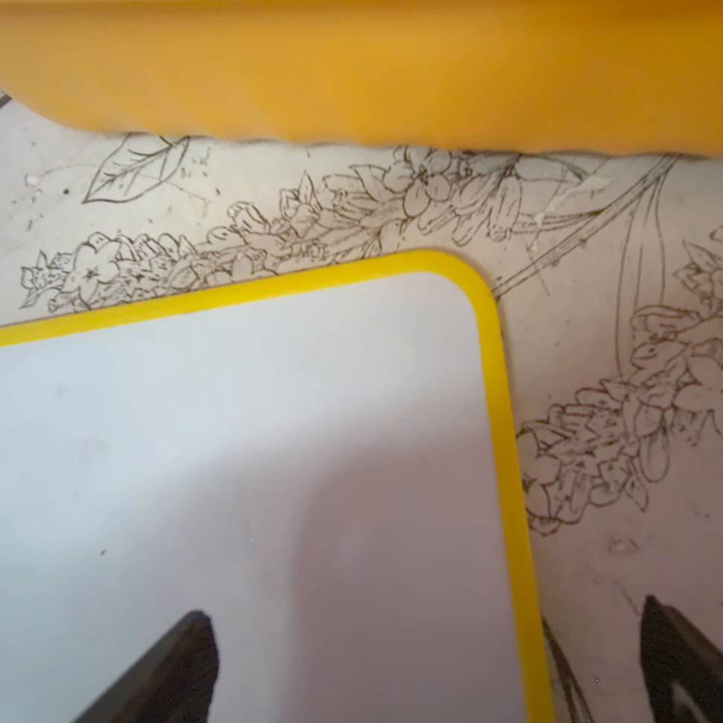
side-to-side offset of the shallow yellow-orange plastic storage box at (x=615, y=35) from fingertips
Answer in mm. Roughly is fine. right by 34
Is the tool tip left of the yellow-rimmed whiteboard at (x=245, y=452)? no
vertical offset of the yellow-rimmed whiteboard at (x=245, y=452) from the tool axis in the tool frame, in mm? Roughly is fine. up by 6
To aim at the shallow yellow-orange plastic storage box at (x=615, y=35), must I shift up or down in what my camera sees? up
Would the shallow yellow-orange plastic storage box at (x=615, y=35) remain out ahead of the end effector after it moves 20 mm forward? yes
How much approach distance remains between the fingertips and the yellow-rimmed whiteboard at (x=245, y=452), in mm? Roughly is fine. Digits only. 47
